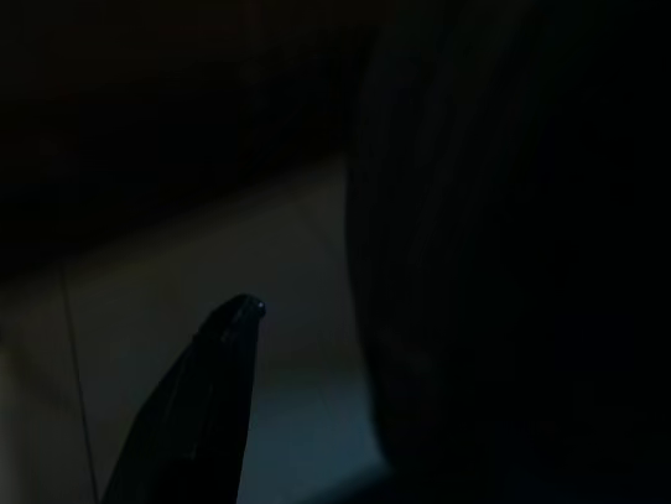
* **pixel <165, 417> observed depth:** 7.6 cm.
* **pixel <536, 81> distance to camera:** 7.1 cm.
* **distance pixel <570, 5> to pixel <561, 65>:** 0.8 cm.
* **pixel <570, 5> depth estimate:** 6.9 cm.
* **pixel <141, 448> distance to camera:** 7.3 cm.
* **pixel <135, 424> camera distance:** 7.9 cm.
* **depth at pixel <561, 65>:** 7.0 cm.
